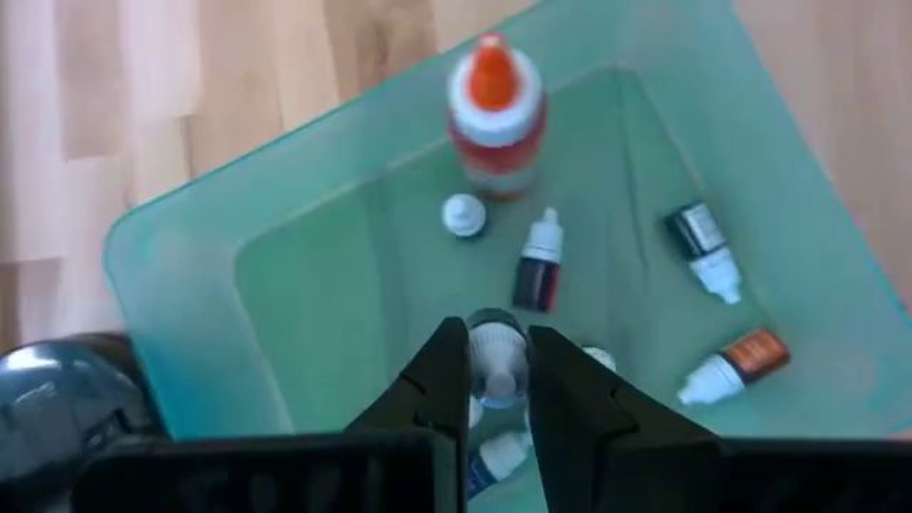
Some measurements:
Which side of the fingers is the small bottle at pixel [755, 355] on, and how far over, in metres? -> Maybe 0.121 m right.
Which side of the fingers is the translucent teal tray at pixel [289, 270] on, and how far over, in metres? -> Maybe 0.101 m left.
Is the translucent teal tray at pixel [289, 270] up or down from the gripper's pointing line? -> Go down.
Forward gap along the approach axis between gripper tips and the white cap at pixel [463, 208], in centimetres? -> I'd say 12.7 cm.
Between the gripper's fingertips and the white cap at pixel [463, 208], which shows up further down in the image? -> The gripper's fingertips are further down in the image.
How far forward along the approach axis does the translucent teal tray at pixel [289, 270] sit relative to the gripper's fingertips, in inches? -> 5.2 in along the approach axis.
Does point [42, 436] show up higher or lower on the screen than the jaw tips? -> In the shot, point [42, 436] appears lower than the jaw tips.
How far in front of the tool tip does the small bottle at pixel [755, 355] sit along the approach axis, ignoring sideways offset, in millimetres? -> Estimated 81 mm.
